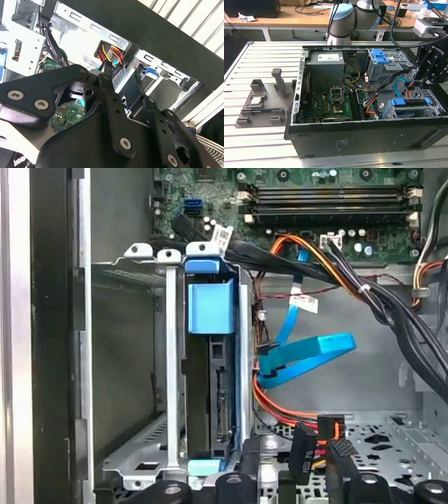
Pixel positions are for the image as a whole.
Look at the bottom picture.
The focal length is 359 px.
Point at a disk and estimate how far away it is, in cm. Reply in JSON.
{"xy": [209, 377], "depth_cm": 19.2}
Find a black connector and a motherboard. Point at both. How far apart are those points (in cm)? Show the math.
Black connector: pixel (306, 445), depth ≈ 16.5 cm
Motherboard: pixel (327, 170), depth ≈ 32.4 cm
Gap in the image plane ≈ 19.6 cm
Depth gap = 32.4 - 16.5 = 15.9 cm
Total distance = sqrt(gap in the image plane^2 + depth gap^2) = sqrt(19.6^2 + 15.9^2) = 25.2 cm
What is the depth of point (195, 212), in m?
0.320
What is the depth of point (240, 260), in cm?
26.7
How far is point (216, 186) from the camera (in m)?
0.327
